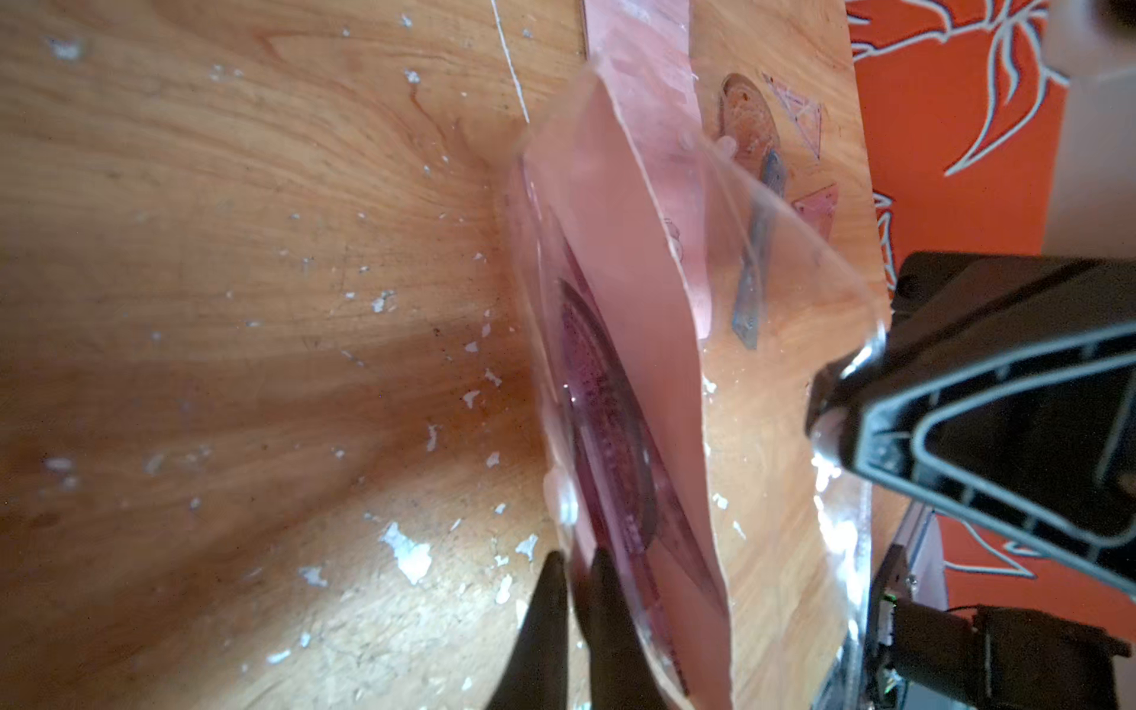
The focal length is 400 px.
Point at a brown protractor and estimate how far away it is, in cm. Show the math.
Pixel: (747, 116)
Opposite edges: (724, 80), (765, 158)
Size in pixels = sqrt((765 - 724)^2 + (158 - 80)^2) = 88 px
Real size ≈ 6.5 cm
Distance from the camera = focal length * real size / size in pixels = 400 * 6.5 / 88 = 29.5 cm
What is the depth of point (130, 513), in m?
0.088
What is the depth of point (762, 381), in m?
0.281
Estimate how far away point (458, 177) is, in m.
0.146
